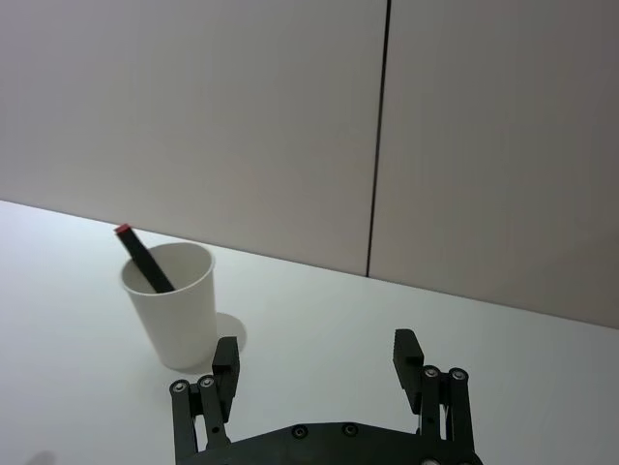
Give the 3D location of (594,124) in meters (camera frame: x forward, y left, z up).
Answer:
(0.347, -0.264, 0.100)

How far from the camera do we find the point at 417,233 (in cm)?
47.0

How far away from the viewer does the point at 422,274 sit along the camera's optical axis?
0.495 metres

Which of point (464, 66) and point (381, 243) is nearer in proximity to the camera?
point (464, 66)

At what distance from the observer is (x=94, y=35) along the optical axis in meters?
0.491

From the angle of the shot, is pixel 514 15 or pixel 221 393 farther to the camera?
pixel 514 15

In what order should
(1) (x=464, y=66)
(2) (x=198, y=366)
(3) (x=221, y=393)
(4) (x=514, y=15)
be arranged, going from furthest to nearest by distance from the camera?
(2) (x=198, y=366) → (1) (x=464, y=66) → (4) (x=514, y=15) → (3) (x=221, y=393)

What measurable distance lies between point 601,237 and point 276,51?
400 millimetres

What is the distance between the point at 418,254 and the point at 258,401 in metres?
0.258

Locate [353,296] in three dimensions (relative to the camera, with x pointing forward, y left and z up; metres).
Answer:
(0.498, -0.061, -0.083)

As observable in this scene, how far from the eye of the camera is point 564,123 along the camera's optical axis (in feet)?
1.167

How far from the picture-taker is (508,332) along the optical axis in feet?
1.473

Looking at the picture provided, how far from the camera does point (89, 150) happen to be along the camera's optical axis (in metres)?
0.591

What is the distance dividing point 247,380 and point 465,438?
1.000ft

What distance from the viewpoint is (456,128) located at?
395 millimetres

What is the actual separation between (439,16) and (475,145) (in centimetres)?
13.0

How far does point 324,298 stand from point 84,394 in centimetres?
28.6

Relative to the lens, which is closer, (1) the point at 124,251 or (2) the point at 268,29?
(2) the point at 268,29

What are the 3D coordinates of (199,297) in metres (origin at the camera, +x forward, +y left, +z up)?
(0.350, 0.099, -0.059)

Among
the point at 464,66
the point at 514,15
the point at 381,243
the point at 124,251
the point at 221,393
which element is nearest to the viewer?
the point at 221,393

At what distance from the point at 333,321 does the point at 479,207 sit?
0.214 metres

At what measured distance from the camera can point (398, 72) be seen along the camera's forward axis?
39.1 centimetres

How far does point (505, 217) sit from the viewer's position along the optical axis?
0.419 metres
